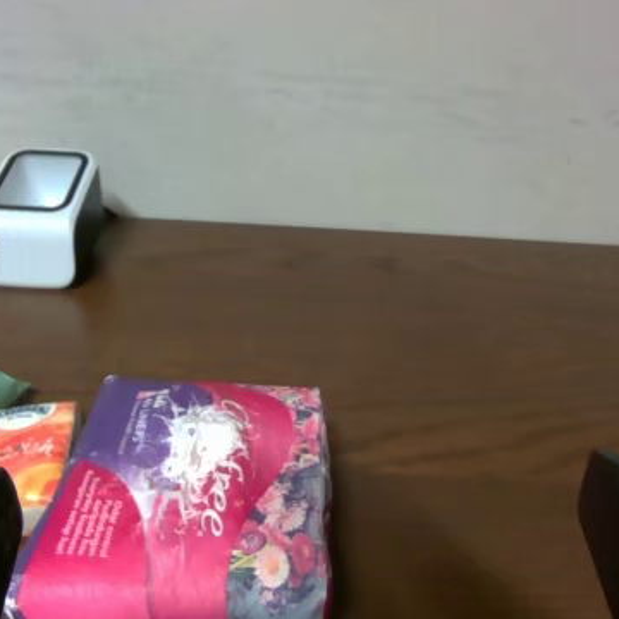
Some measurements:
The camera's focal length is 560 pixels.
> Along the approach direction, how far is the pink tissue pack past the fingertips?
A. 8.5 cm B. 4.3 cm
A.
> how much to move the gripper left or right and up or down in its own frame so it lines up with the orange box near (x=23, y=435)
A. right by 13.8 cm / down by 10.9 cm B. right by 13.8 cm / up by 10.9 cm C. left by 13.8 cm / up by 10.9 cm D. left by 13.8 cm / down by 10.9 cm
D.
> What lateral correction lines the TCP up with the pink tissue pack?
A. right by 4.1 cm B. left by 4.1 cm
B.
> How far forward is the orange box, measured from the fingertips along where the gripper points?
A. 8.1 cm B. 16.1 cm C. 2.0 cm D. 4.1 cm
B.
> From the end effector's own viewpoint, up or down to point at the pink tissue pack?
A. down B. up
A.
